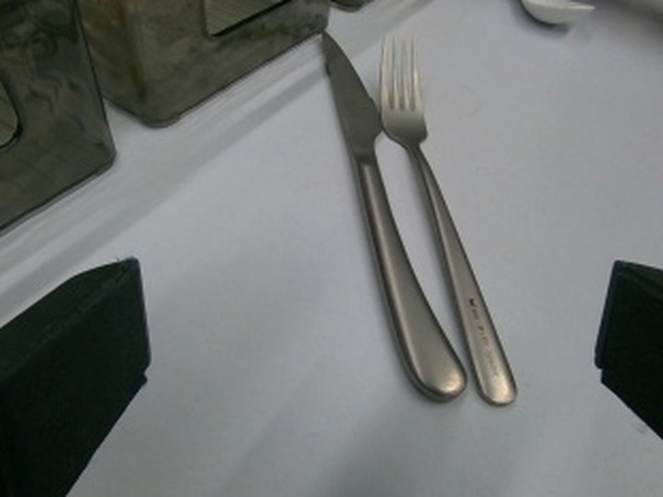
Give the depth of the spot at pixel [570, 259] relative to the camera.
19.8 centimetres
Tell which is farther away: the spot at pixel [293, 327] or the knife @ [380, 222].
The knife @ [380, 222]
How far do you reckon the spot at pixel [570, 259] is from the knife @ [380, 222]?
8.4 centimetres
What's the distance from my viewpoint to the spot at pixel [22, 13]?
13.8 centimetres
